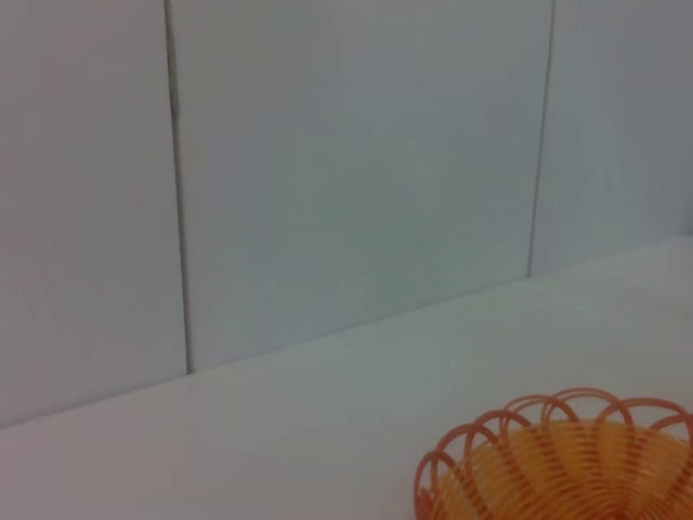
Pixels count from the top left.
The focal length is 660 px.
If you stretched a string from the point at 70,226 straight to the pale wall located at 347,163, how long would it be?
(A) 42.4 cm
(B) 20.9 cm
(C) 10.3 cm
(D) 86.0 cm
B

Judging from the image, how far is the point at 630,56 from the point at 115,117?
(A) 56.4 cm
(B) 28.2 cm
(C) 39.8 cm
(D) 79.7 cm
A

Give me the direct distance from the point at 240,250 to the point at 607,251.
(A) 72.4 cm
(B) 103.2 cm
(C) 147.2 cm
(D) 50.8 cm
D

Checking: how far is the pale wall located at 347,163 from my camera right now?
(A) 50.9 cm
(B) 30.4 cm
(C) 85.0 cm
A

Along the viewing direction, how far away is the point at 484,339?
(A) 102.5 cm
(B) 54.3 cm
B

